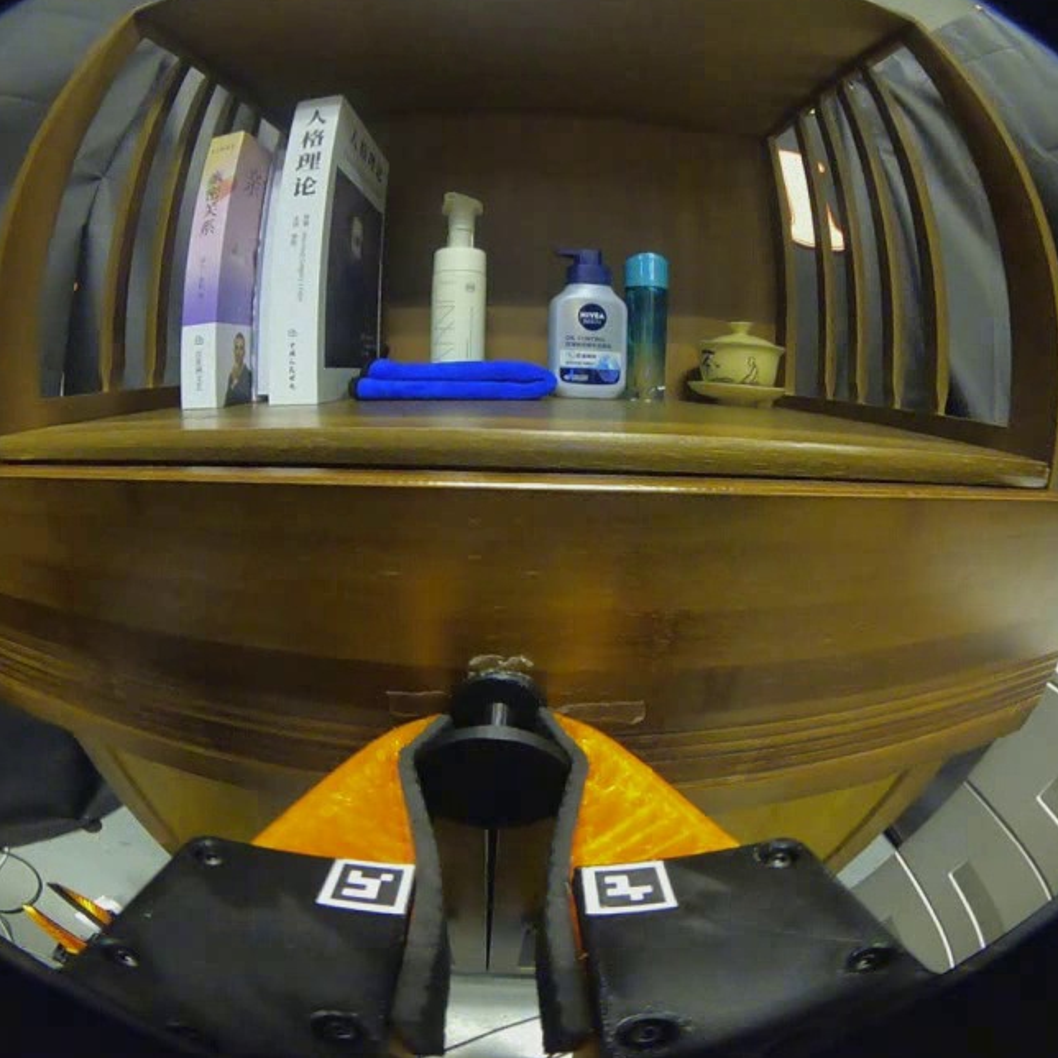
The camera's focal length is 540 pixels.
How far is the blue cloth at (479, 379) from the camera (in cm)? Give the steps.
Real span ~ 13.1 cm
Opposite edges: (358, 379), (554, 379)
Span in the image = 554 - 358 = 196 px
Depth = focal length * real span / span in the image = 540 * 13.1 / 196 = 36.1 cm
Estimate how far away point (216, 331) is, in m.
0.291
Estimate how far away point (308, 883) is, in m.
0.061
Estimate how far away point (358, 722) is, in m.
0.170
